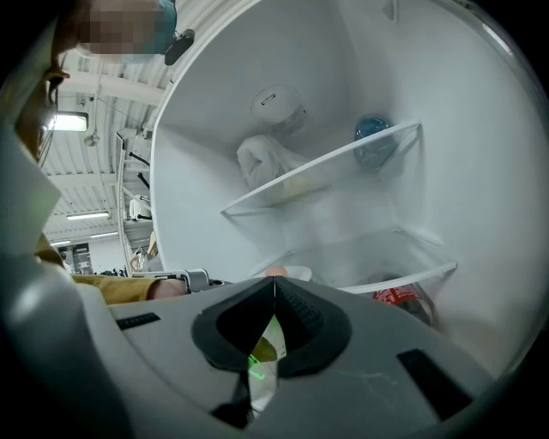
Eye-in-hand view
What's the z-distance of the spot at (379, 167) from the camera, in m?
0.31 metres
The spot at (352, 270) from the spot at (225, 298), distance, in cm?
46 centimetres
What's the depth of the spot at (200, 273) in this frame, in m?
0.14 metres
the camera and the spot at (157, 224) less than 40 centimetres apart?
Yes
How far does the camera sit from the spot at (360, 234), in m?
0.39 metres
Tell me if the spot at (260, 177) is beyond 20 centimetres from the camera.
Yes
